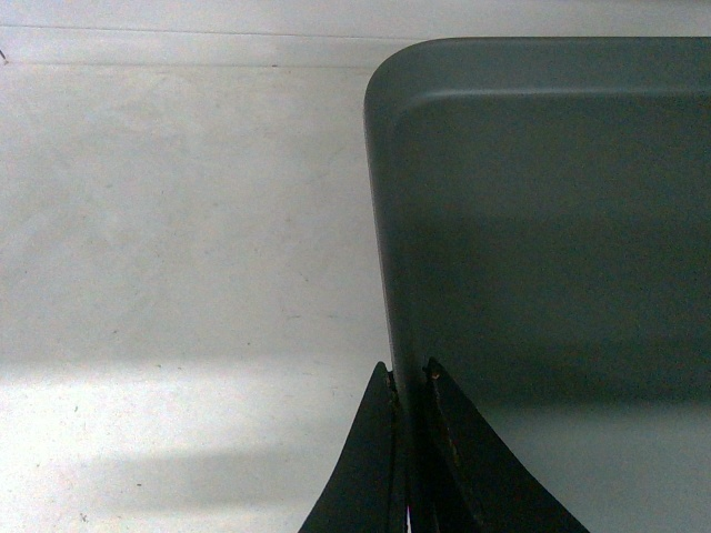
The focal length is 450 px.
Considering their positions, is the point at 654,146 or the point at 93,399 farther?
the point at 93,399

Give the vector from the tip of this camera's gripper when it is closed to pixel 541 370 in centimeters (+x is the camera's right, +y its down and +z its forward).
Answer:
(3.5, 0.1, 0.8)

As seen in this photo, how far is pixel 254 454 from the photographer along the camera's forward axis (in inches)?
6.55

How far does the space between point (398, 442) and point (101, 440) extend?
138 mm

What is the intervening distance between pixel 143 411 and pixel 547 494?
15.7 cm

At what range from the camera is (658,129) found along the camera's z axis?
0.155 meters

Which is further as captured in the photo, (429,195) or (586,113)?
(586,113)

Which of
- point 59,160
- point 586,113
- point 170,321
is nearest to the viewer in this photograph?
point 586,113

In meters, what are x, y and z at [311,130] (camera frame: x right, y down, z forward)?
(-0.031, -0.088, 0.274)

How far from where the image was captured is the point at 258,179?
24.8 cm

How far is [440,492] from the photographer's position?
81 millimetres

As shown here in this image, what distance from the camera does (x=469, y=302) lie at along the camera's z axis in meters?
0.118

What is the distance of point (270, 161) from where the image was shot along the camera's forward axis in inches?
10.12

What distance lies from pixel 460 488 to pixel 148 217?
211mm

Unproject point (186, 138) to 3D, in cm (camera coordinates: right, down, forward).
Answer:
(-10.4, -8.0, 26.5)

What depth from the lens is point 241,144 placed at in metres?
0.263

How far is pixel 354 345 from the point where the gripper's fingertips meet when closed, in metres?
0.096

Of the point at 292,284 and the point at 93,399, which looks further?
the point at 292,284

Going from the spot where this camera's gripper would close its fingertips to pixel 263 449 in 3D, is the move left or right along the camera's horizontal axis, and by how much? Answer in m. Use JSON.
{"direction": "left", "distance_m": 0.045}

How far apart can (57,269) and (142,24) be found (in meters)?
0.174

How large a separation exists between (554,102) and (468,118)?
0.034m

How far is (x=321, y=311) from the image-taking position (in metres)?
0.203

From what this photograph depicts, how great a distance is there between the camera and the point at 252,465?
16.5 centimetres

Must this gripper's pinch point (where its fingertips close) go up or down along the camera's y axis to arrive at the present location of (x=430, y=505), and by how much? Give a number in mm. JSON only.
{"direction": "down", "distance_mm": 21}

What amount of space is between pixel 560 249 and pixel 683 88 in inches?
3.74

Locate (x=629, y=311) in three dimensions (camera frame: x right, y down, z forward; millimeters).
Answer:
(70, 10, 116)

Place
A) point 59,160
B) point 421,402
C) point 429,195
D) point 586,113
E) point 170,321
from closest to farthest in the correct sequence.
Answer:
point 421,402 < point 429,195 < point 586,113 < point 170,321 < point 59,160
